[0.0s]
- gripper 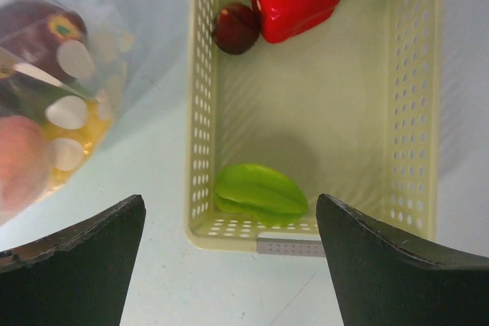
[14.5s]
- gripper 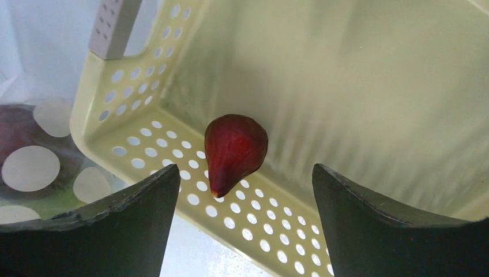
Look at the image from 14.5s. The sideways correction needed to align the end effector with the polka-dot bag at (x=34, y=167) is one hundred thirty-six millimetres left.
